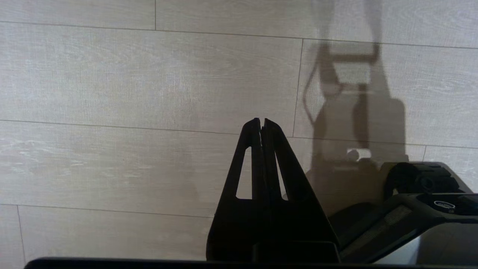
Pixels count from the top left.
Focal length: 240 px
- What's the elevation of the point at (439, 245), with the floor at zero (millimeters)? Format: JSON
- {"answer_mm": 246}
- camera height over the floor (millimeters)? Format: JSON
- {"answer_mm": 503}
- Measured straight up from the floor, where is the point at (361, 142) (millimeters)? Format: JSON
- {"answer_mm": 0}
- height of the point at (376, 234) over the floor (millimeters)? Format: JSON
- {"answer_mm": 210}
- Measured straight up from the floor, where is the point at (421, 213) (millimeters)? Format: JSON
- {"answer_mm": 227}
